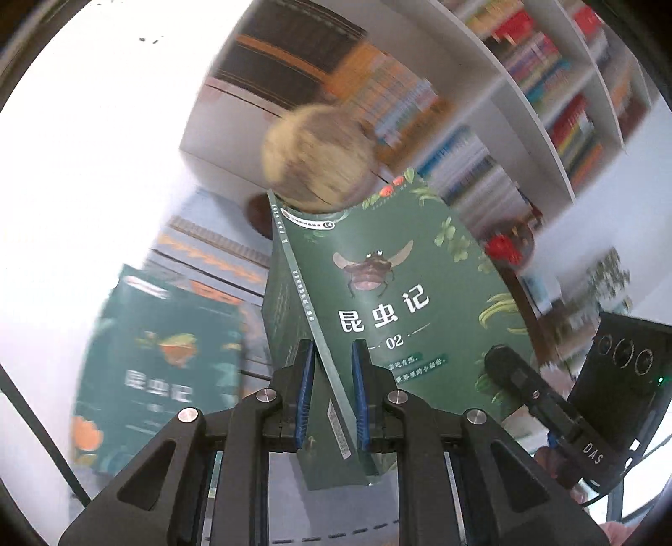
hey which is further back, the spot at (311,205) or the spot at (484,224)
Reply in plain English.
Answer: The spot at (484,224) sits farther back.
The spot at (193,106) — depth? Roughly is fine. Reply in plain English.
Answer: Estimated at 39 cm.
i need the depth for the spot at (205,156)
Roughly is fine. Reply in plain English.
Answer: Close to 49 cm.
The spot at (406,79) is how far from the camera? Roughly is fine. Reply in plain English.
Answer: Around 41 cm.
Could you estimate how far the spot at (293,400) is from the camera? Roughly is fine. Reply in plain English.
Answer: It's about 8 cm away.
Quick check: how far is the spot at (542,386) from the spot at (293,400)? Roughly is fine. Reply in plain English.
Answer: Roughly 13 cm.
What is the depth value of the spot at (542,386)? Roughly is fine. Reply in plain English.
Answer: Maybe 10 cm.
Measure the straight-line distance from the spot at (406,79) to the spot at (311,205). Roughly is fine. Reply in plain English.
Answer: It's about 36 cm.
